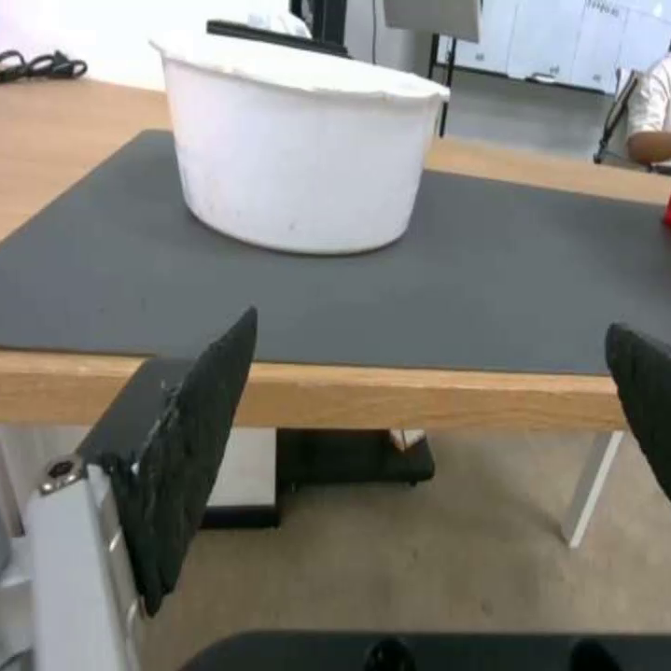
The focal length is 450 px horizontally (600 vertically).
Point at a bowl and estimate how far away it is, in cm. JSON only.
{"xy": [297, 154], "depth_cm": 30.2}
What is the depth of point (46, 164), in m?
0.41
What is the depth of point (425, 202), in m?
0.50
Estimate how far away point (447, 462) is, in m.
1.41
